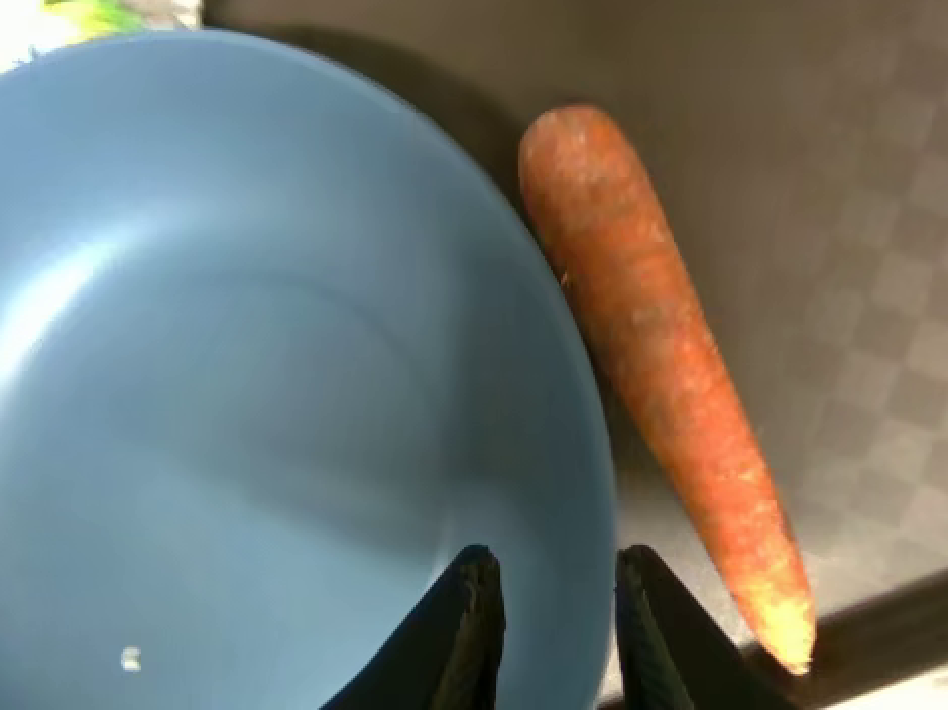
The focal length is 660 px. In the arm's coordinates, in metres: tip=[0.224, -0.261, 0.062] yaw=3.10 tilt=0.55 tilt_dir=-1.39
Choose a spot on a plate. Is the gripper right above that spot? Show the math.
Plate: pixel (251, 396)
Going straight down, the gripper lands at: (580, 508)
Gap right in the picture ~ -0.073 m
Gap up in the picture ~ 0.026 m
Picture right, in the arm's axes = (cos(yaw), sin(yaw)) = (cos(3.10), sin(3.10)) = (-0.999, 0.042)
Picture up, in the arm's axes = (-sin(yaw), cos(yaw)) = (-0.042, -0.999)
Move = gap right * picture right + gap up * picture up = -0.073 * (-0.999, 0.042) + 0.026 * (-0.042, -0.999) = (0.072, -0.029) m
Goal = tip + move = (0.224, -0.261) + (0.072, -0.029) = (0.296, -0.290) m
Length of the move = sqrt(0.072**2 + (-0.029)**2) = 0.078 m
Lined up (within 0.02 m)? 0.078 >= 0.02, so no
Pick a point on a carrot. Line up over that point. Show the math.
Carrot: pixel (587, 186)
Going straight down, the gripper lands at: (580, 508)
Gap right in the picture ~ 0.003 m
Gap up in the picture ~ 0.071 m
Picture right, in the arm's axes = (cos(yaw), sin(yaw)) = (cos(3.10), sin(3.10)) = (-0.999, 0.042)
Picture up, in the arm's axes = (-sin(yaw), cos(yaw)) = (-0.042, -0.999)
Move = gap right * picture right + gap up * picture up = 0.003 * (-0.999, 0.042) + 0.071 * (-0.042, -0.999) = (-0.006, -0.071) m
Goal = tip + move = (0.224, -0.261) + (-0.006, -0.071) = (0.218, -0.332) m
Length of the move = sqrt((-0.006)**2 + (-0.071)**2) = 0.071 m
Lined up to begin with (within 0.02 m)? 0.071 >= 0.02, so no
